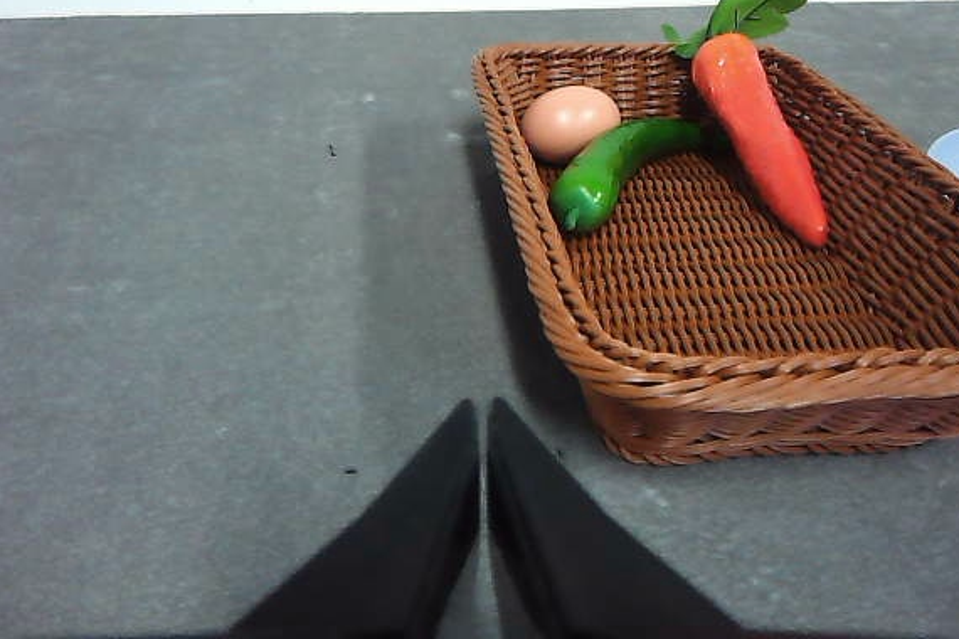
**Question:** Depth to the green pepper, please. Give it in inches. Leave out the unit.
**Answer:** 14.1

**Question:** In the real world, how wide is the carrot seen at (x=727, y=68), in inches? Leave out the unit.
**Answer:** 1.2

